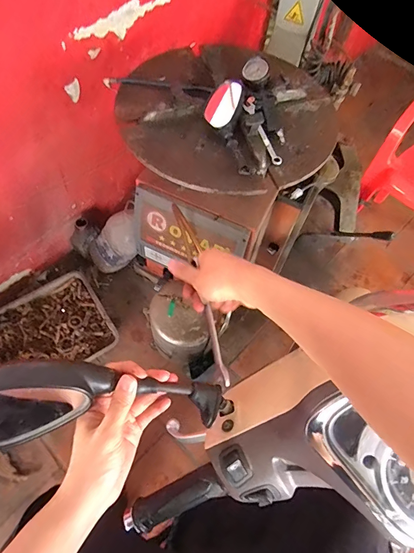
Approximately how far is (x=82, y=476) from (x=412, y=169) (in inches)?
66.40

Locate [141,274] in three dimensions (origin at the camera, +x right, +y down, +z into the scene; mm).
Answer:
(-262, -7, 1441)

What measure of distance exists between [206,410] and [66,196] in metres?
1.13

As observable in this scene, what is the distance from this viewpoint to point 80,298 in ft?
4.47

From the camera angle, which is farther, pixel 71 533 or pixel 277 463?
pixel 277 463

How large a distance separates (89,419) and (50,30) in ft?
3.16

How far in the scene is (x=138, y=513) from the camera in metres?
0.42

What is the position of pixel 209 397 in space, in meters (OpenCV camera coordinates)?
(0.002, 0.122, 0.368)

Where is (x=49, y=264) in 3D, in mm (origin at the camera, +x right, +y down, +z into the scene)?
(-638, -47, 1468)

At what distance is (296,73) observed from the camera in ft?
3.13

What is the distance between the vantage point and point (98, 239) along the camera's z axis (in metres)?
1.37

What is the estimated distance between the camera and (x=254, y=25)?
1396 mm

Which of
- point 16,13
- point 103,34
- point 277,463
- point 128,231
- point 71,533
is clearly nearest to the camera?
point 71,533

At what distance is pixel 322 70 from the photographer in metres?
1.23

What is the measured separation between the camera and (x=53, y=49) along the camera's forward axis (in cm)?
93.2

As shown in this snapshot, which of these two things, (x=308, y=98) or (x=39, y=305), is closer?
(x=308, y=98)

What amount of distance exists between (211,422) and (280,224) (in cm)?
88.3

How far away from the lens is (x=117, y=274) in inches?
57.82

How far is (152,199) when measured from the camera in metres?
1.01

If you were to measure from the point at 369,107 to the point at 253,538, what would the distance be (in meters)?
2.12

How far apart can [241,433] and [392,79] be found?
7.902 feet

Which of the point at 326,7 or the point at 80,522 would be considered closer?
the point at 80,522

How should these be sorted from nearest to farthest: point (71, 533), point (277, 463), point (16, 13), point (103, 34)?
point (71, 533), point (277, 463), point (16, 13), point (103, 34)
